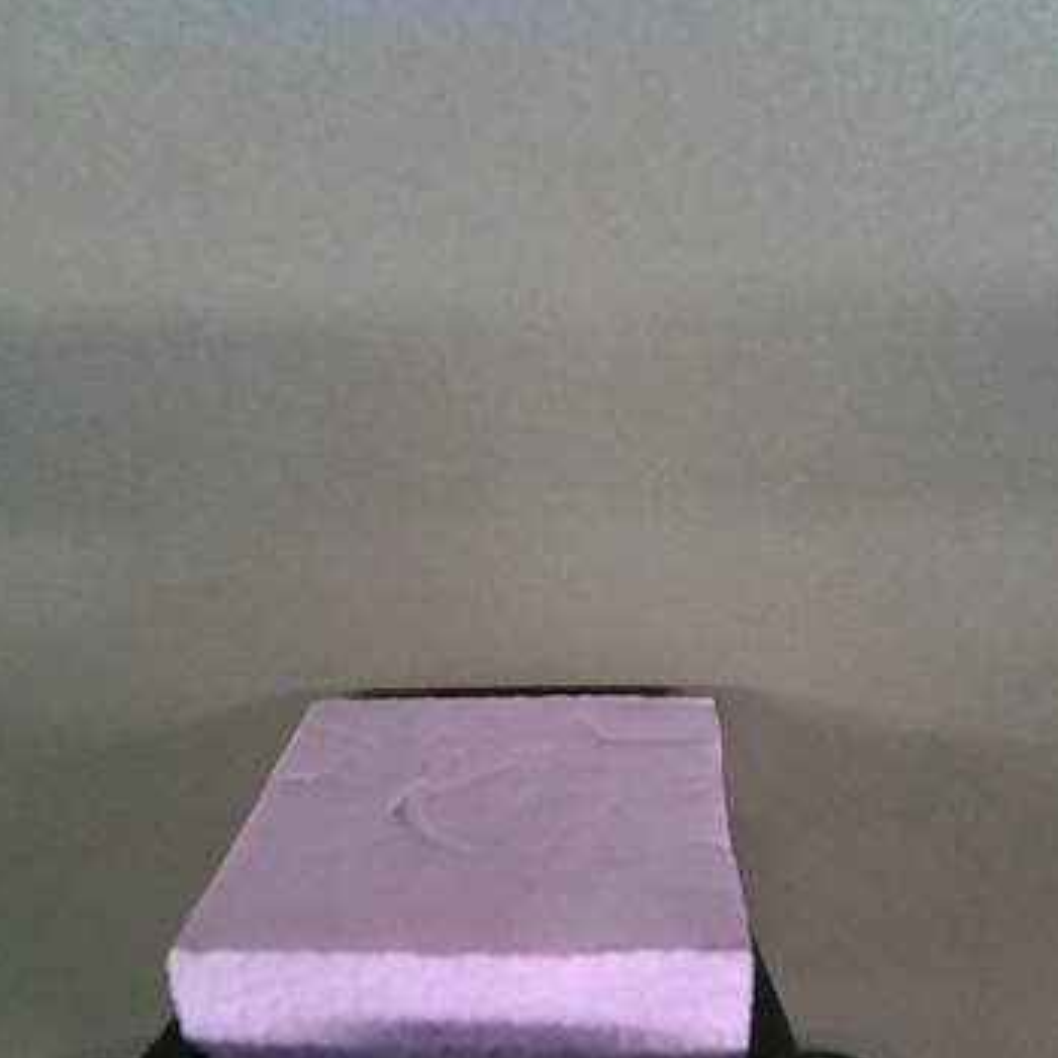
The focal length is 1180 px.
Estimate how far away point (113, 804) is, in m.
0.195
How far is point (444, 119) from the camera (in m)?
0.159
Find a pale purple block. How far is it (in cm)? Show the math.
Location: (462, 968)
Edges: (171, 977), (750, 977)
Size in pixels = 750 - 171 = 579 px
Physical size: about 5.7 cm
Depth = focal length * physical size / size in pixels = 1180 * 5.7 / 579 = 11.6 cm
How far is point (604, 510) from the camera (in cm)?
17.4
